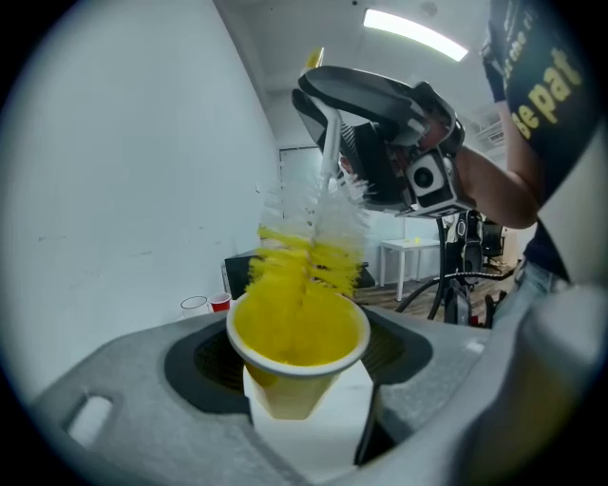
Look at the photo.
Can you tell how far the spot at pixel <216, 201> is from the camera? Approx. 65.7 cm
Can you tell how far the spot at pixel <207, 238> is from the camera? Approx. 59.4 cm
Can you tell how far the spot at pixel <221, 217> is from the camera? Approx. 71.3 cm
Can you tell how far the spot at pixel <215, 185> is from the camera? Approx. 64.4 cm
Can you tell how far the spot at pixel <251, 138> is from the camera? Approx. 106.4 cm
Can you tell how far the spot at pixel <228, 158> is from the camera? Approx. 74.6 cm
